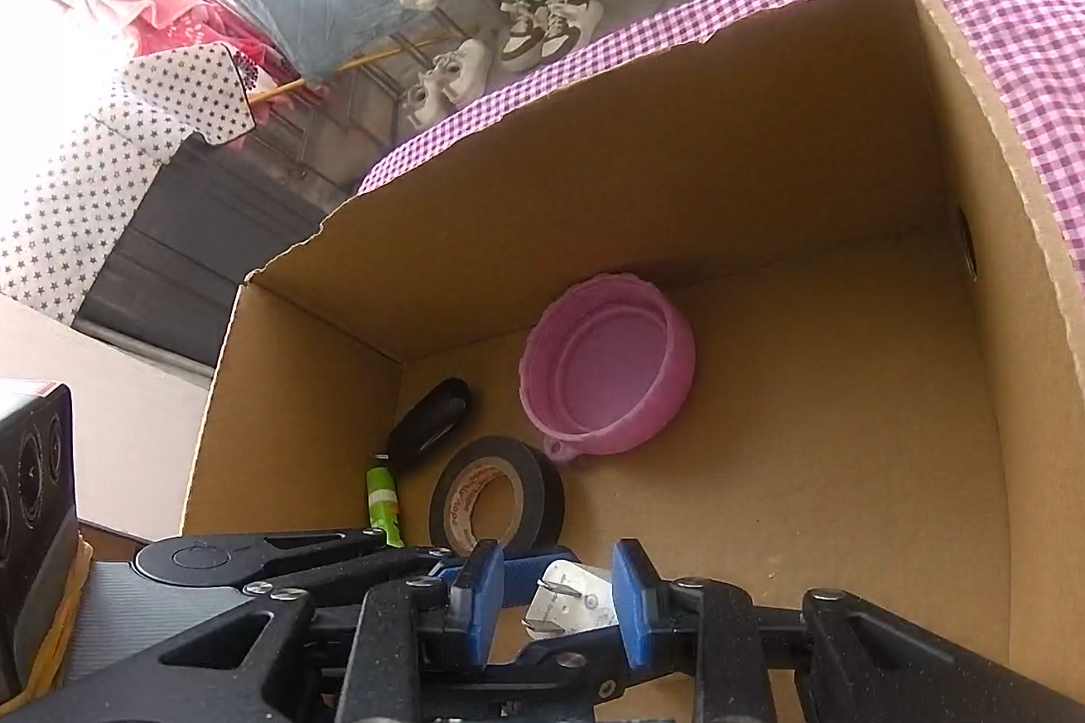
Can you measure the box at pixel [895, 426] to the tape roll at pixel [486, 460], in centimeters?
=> 16.2cm
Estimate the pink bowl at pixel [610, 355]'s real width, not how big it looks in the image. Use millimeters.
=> 70mm
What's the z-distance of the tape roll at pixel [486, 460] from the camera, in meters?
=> 0.260m
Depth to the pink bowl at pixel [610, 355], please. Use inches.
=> 9.6in
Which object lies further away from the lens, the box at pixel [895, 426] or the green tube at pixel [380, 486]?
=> The green tube
